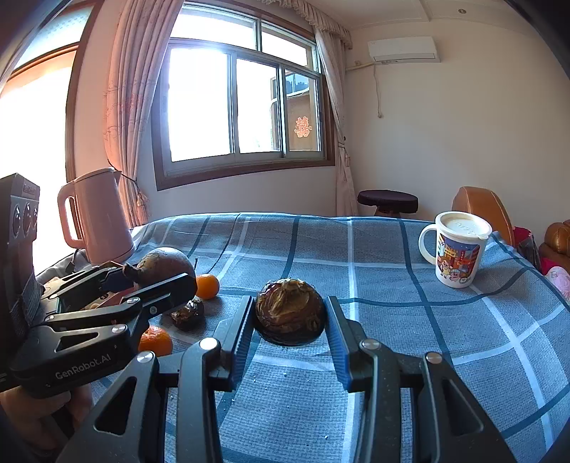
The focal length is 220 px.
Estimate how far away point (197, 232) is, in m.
0.460
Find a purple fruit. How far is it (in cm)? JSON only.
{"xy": [166, 264], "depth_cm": 13.2}
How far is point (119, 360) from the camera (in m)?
0.065
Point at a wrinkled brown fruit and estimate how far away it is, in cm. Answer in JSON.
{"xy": [289, 312], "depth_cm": 10.3}
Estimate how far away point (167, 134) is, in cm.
103.6
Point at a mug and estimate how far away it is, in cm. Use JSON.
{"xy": [457, 249], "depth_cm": 23.9}
